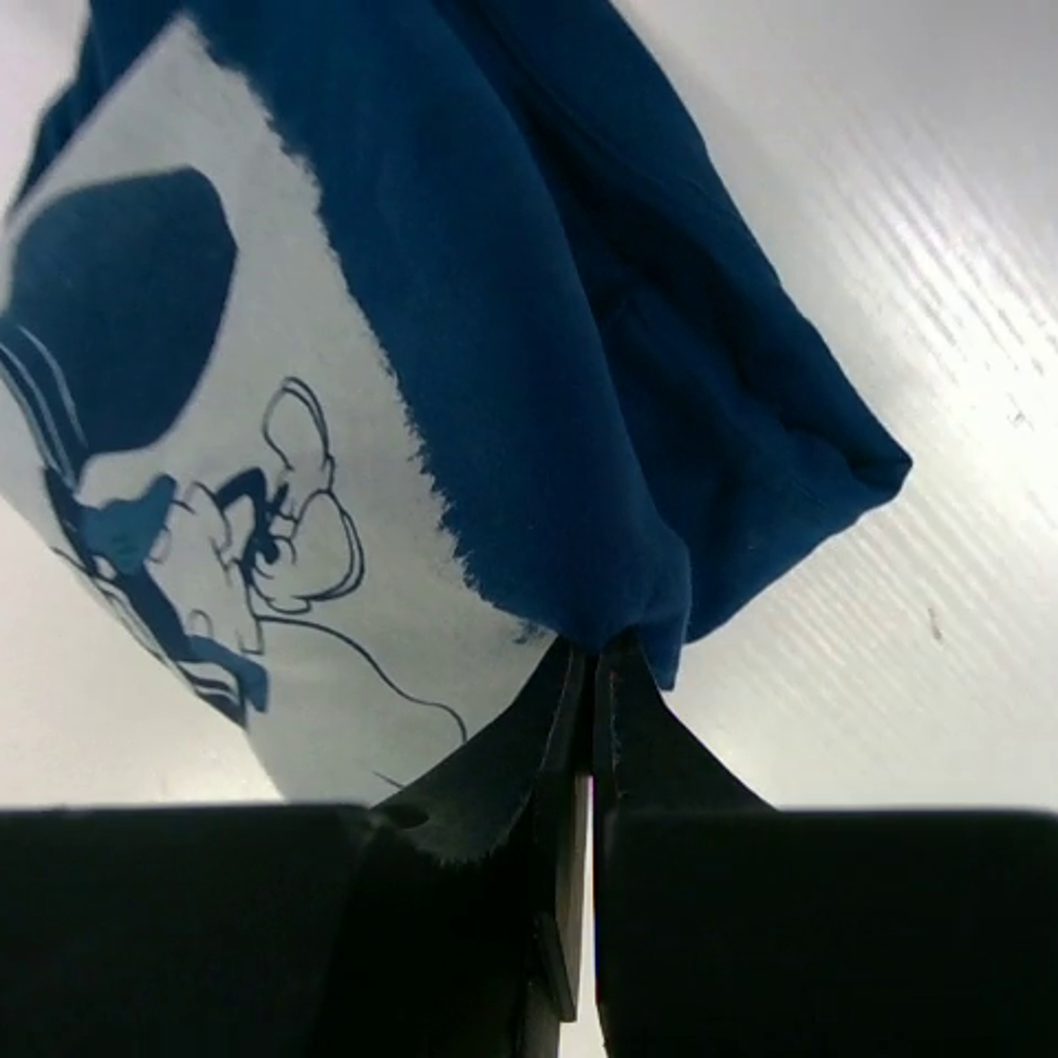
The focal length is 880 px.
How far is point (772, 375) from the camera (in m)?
0.203
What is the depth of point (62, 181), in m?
0.191
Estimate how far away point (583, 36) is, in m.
0.192
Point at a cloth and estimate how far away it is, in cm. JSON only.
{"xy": [378, 342], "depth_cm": 16.9}
